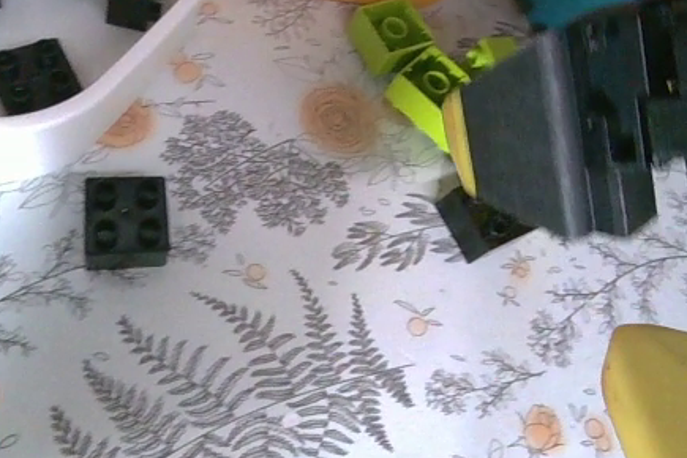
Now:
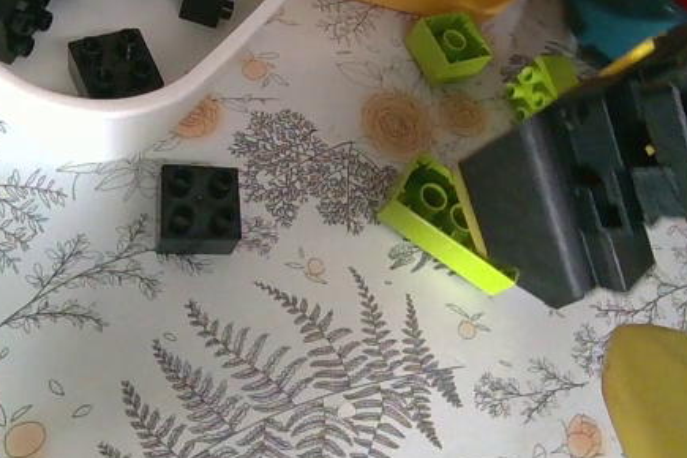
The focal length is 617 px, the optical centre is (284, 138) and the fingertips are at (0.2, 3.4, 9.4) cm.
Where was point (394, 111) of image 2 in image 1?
[335, 105]
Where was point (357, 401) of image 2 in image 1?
[302, 409]
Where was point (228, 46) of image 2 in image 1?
[144, 47]
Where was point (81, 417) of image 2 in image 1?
[7, 448]
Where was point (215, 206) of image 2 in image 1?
[142, 217]
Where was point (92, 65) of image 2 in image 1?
[7, 80]
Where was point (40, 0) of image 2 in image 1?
out of view
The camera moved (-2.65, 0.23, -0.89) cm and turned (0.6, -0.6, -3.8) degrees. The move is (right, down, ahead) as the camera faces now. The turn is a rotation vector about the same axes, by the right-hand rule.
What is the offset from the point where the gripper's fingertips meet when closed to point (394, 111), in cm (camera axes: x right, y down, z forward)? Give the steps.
Same point in image 1: (335, 105)
Lens distortion: small
Corrected for the turn = (335, 105) rotated by (-0.6, 0.6, 3.8) degrees = (343, 115)
Parallax in x = 343 - 394 = -51 px
Pixels from centre = 343 - 284 = 59 px
Depth = (focal length * move right - pixels from centre * move ahead) / parallax = (617 * (-2.65) - 59 * (-0.89)) / (-51) = (-1635.05 - (-52.51)) / (-51) = -1582.54 / (-51) = 31.0 cm
Right of the camera = (x - centre x) * depth / focal length = (394 - 284) * 31.0 / 617 = 5.5 cm
Down from the camera = (y - centre y) * depth / focal length = (111 - 138) * 31.0 / 617 = -1.4 cm
Offset = (right, down, depth) - fingertips = (5.5, -1.4, 31.0) - (0.2, 3.4, 9.4) = (5.3, -4.8, 21.6) cm
Is that point where the fingertips would close? no
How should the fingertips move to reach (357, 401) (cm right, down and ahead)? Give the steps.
Same point in image 1: (302, 409)
Lens distortion: small
Corrected for the turn = (302, 409) rotated by (-0.6, 0.6, 3.8) degrees = (290, 418)
Parallax in x = 290 - 357 = -67 px
Pixels from centre = 290 - 284 = 6 px
Depth = (focal length * move right - pixels from centre * move ahead) / parallax = (617 * (-2.65) - 6 * (-0.89)) / (-67) = (-1635.05 - (-5.34)) / (-67) = -1629.71 / (-67) = 24.3 cm
Right of the camera = (x - centre x) * depth / focal length = (357 - 284) * 24.3 / 617 = 2.9 cm
Down from the camera = (y - centre y) * depth / focal length = (401 - 138) * 24.3 / 617 = 10.4 cm
Offset = (right, down, depth) - fingertips = (2.9, 10.4, 24.3) - (0.2, 3.4, 9.4) = (2.7, 7.0, 14.9) cm
Is that point where the fingertips would close? no
